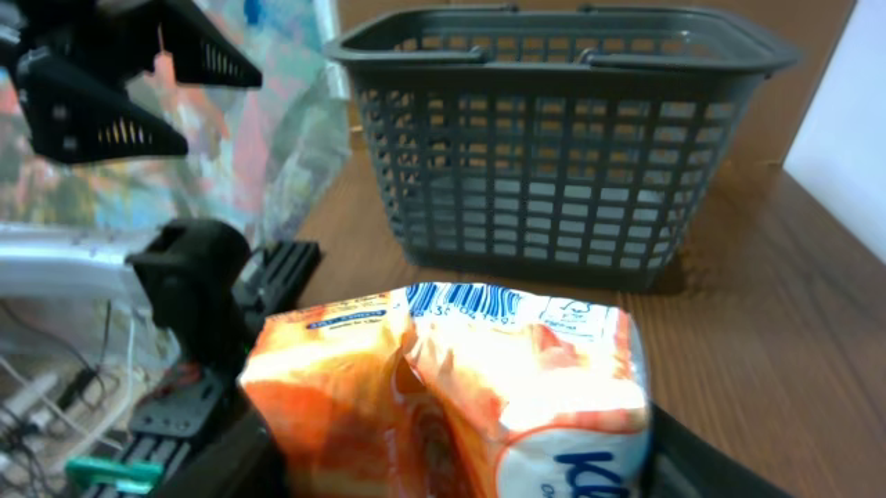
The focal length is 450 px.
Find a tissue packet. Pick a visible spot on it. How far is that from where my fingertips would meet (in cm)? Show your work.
Where the fingertips would meet: pixel (438, 412), depth ≈ 9.5 cm
Tissue packet: pixel (435, 389), depth ≈ 7.0 cm
Forward = object depth − fingertip depth = 7.0 − 9.5 = -2.5 cm
Right of the fingertips ≈ 0.0 cm
Down from the fingertips ≈ -1.3 cm
Total distance = √(forward² + right² + down²) = √((-2.5)² + 0.0² + (-1.3)²) = 2.8 cm
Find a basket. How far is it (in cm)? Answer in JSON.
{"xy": [551, 118], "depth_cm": 40.9}
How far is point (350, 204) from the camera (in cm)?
75.0
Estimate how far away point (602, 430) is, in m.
0.060
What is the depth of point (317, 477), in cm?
7.5
